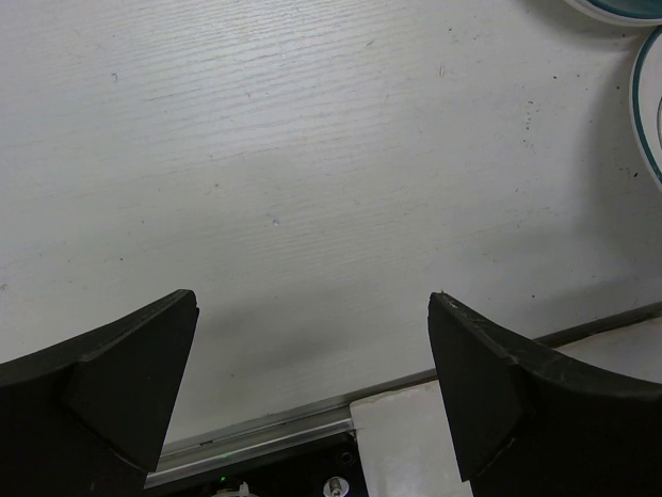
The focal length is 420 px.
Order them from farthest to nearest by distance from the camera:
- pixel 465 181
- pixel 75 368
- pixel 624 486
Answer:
pixel 465 181, pixel 75 368, pixel 624 486

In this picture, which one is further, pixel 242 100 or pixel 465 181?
pixel 465 181

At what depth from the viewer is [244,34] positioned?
244mm

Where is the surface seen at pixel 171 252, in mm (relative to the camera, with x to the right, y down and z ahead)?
(-101, 2, 262)

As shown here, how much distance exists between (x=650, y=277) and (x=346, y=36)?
0.29 metres

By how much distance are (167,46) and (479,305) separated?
26.3cm

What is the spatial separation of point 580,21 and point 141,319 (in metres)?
0.32

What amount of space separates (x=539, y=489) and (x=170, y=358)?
0.10 meters

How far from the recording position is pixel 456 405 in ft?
0.39

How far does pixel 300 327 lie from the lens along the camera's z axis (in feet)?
0.94

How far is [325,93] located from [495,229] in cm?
14.8

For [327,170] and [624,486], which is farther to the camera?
[327,170]

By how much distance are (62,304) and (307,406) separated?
176 millimetres

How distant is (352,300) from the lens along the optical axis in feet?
0.94

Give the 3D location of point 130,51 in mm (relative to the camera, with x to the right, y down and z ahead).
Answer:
(-114, -112, 236)

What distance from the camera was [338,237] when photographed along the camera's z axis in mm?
277

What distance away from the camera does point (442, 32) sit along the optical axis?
261 millimetres

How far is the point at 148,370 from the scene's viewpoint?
11.1 centimetres

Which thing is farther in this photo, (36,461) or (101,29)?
(101,29)

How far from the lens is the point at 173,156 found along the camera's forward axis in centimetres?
25.1

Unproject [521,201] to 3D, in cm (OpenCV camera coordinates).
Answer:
(13.2, -3.3, 29.2)

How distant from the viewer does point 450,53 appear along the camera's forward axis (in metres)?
0.26

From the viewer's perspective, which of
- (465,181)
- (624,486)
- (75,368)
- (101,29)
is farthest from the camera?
(465,181)
